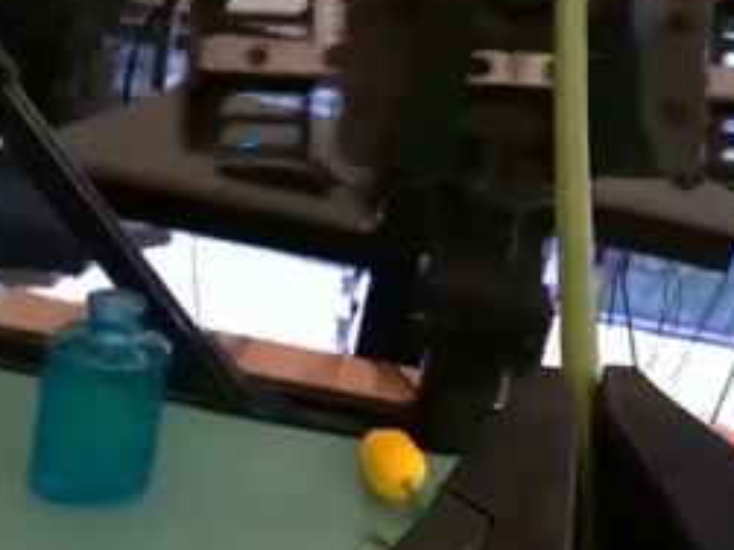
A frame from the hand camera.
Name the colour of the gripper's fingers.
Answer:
Black.
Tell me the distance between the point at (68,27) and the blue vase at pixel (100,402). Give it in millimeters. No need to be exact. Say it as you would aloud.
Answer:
One thousand seven hundred fourteen millimetres
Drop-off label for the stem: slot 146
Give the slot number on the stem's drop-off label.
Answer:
Slot 146.
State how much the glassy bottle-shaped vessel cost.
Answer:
Can't tell from the photo.
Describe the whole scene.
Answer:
A dark gripper holds a long yellow-green stem upright above a pale green tabletop. A translucent blue-green vase stands on the left, and a yellow flower-like item lies near the middle. Dark equipment and bright areas fill the blurry background.
